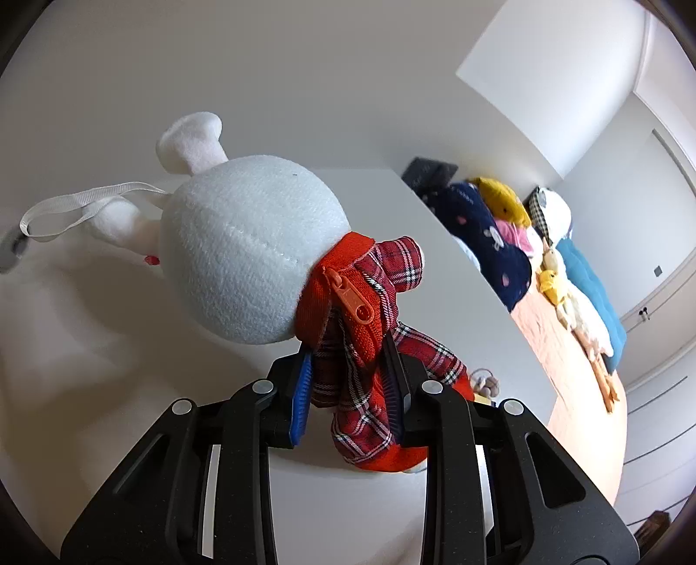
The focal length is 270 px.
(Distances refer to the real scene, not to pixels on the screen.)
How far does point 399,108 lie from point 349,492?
46.0 centimetres

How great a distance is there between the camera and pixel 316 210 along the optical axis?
0.103 m

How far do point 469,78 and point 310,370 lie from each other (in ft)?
1.628

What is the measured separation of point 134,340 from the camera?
149mm

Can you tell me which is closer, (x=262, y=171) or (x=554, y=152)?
(x=262, y=171)

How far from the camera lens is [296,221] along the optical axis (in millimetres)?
97

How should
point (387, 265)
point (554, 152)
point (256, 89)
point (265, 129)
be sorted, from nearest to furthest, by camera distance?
point (387, 265) < point (256, 89) < point (265, 129) < point (554, 152)

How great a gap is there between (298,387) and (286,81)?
29.0cm

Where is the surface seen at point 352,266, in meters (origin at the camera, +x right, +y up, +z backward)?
(0.001, 0.004, -0.100)

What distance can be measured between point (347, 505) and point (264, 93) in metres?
0.382

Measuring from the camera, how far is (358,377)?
9.5 centimetres

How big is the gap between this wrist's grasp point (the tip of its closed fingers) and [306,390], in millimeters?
47

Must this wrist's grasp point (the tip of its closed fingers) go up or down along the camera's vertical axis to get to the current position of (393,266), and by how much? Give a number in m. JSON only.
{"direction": "up", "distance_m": 0.039}

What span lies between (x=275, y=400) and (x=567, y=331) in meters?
1.577

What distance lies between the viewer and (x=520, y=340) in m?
0.342

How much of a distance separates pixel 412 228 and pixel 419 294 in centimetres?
11.9

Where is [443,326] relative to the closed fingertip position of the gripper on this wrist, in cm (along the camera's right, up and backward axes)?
(10.6, -2.2, -16.0)

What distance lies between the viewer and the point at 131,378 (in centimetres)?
13.2

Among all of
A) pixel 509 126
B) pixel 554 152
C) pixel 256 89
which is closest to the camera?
pixel 256 89

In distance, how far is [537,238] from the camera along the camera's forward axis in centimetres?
130.1

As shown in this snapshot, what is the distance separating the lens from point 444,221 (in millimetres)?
521

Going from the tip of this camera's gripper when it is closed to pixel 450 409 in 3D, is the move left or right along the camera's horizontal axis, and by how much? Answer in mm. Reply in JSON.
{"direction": "right", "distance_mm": 28}

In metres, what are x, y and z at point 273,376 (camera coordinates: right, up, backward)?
(-0.026, -0.033, -0.083)

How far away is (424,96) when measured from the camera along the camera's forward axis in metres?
0.339

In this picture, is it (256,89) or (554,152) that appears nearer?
(256,89)

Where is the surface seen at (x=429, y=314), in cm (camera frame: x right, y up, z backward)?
(8.9, -4.2, -29.3)

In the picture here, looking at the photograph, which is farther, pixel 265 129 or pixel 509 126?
pixel 509 126
